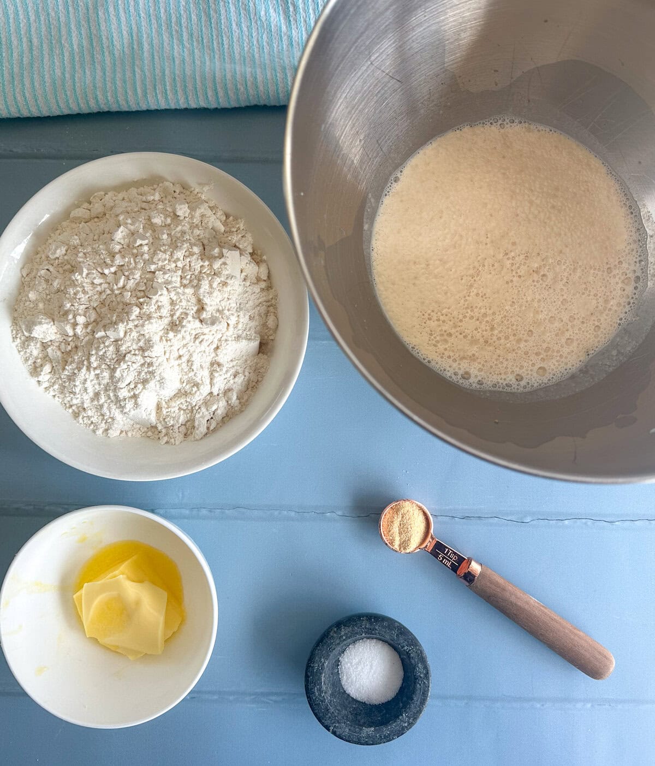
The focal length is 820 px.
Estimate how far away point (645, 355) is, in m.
0.383
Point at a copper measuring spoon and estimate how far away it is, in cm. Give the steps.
Position in the image: (508, 599)
Opposite edges: (385, 509), (609, 672)
Size in pixels = sqrt((609 - 385)**2 + (672 - 509)**2) = 277 px
Actual size ~ 13.8 cm
Distance from the camera = focal length * actual size / size in pixels = 820 * 13.8 / 277 = 40.9 cm
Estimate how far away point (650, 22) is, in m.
0.355
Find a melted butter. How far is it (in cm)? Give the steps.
Position in the image: (130, 598)
Opposite edges: (110, 545), (152, 653)
Size in pixels = sqrt((152 - 110)**2 + (653 - 545)**2) = 116 px
Actual size ~ 5.6 cm
Distance from the camera = focal length * actual size / size in pixels = 820 * 5.6 / 116 = 39.6 cm
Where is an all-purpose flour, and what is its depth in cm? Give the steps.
Position in the image: (148, 313)
Opposite edges: (22, 283), (267, 343)
Size in pixels = sqrt((267 - 22)**2 + (343 - 283)**2) = 252 px
Actual size ~ 11.6 cm
Distance from the camera = focal length * actual size / size in pixels = 820 * 11.6 / 252 = 37.7 cm
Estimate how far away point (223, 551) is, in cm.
41.9
